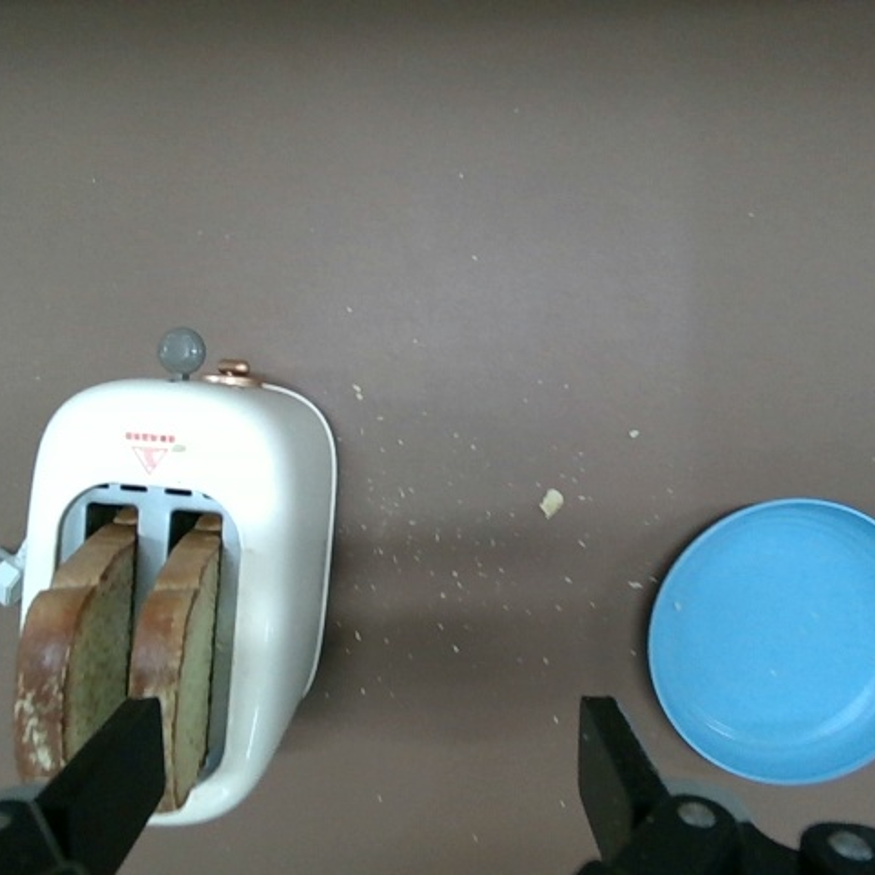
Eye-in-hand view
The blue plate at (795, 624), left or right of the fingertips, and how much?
Around 27.7 centimeters to the right.

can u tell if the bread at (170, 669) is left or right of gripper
Going by the photo, left.

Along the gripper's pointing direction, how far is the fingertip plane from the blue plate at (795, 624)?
Around 32.6 centimeters forward.

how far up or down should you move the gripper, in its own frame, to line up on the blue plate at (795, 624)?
Go 9.3 centimeters down.

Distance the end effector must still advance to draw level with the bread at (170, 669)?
I'd say 10.3 centimeters.

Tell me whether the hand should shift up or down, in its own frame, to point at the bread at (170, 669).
Move down.

